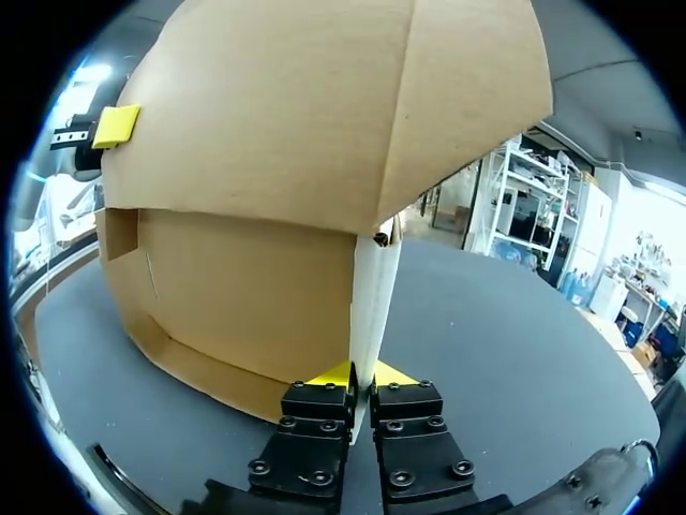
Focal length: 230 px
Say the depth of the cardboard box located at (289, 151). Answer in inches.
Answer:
2.3 in
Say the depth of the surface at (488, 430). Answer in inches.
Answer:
5.0 in
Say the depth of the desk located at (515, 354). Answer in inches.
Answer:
8.5 in
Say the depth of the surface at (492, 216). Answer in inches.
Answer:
108.2 in
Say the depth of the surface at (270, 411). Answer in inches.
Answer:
4.9 in
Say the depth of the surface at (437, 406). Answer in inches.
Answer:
2.8 in
